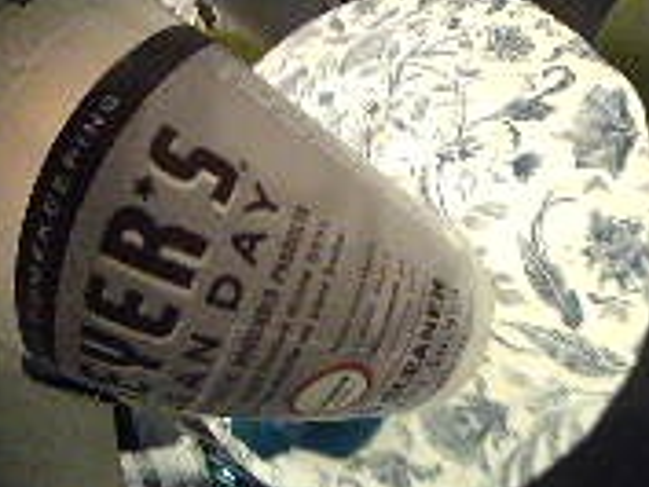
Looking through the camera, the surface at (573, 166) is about 19.4 centimeters away.
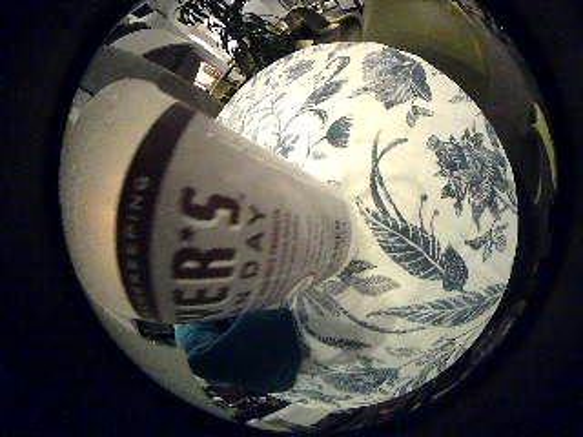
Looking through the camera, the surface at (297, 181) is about 6.2 centimeters away.
